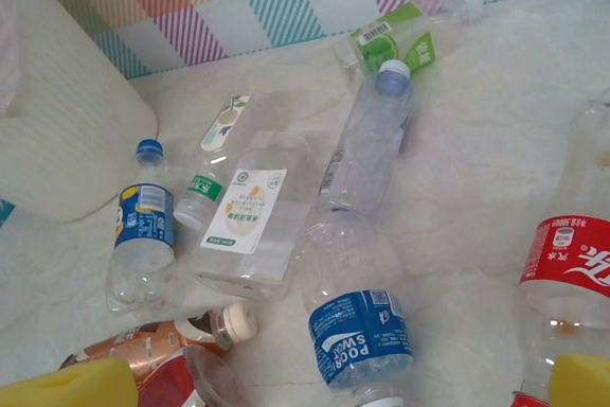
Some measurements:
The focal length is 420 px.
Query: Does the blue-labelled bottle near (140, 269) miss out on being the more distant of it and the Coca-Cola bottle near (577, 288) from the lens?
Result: No
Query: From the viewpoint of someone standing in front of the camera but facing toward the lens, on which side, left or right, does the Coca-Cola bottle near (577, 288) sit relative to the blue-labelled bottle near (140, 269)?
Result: Left
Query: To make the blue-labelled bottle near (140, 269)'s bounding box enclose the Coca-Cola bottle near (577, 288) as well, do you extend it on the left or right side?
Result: Right
